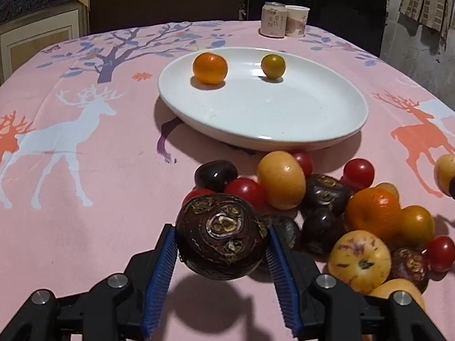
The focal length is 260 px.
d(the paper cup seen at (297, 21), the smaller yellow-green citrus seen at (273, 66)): 366 mm
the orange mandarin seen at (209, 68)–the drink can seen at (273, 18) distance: 384 mm
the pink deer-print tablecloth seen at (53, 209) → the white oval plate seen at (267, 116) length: 242 mm
